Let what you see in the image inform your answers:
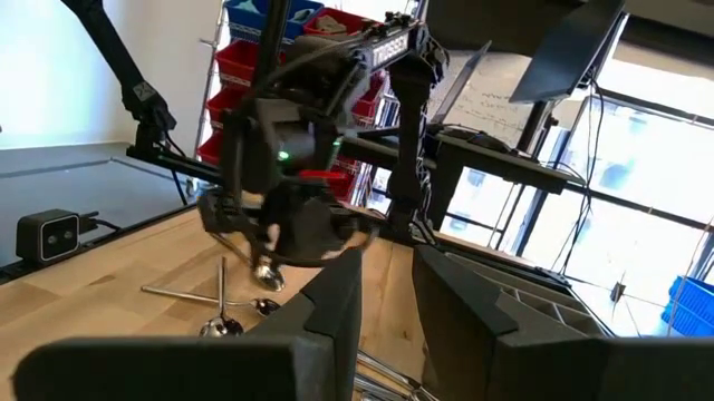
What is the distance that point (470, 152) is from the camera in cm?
109.0

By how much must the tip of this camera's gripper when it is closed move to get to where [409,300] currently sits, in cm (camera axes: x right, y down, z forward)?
(6.8, 12.6, 42.4)

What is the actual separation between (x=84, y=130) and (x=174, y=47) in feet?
3.460

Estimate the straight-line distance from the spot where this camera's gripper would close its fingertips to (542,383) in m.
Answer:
0.064

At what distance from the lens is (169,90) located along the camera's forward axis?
8.488ft

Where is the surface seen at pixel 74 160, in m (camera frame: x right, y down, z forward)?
(-2.144, -0.312, 2.729)

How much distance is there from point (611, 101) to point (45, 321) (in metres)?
4.209

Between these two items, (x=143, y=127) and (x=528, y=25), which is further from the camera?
(x=528, y=25)

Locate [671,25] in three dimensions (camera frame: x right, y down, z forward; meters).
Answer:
(2.655, -1.495, 3.040)

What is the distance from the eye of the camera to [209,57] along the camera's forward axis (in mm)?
2496

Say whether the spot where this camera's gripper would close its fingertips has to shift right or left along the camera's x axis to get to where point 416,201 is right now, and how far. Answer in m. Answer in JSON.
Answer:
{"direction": "right", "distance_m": 0.113}

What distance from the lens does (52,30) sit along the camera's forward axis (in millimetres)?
2406

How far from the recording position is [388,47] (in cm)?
41.2

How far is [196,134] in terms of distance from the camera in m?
2.596

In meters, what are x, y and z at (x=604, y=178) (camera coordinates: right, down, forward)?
(2.408, -0.226, 3.499)

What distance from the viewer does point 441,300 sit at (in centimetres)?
8.2

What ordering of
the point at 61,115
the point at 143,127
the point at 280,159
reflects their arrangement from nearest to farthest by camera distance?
the point at 280,159
the point at 143,127
the point at 61,115

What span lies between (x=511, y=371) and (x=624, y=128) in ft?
13.942

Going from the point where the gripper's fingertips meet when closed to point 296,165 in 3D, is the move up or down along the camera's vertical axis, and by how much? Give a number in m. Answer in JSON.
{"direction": "up", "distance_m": 0.052}

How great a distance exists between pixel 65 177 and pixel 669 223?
5.036 metres

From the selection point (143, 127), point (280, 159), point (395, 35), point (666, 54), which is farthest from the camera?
point (666, 54)

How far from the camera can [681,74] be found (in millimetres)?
3241

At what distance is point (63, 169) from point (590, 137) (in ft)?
14.186

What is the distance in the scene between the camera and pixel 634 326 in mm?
3023

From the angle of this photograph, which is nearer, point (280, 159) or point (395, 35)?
point (280, 159)

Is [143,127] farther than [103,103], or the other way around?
[103,103]

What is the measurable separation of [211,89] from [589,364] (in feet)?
9.071
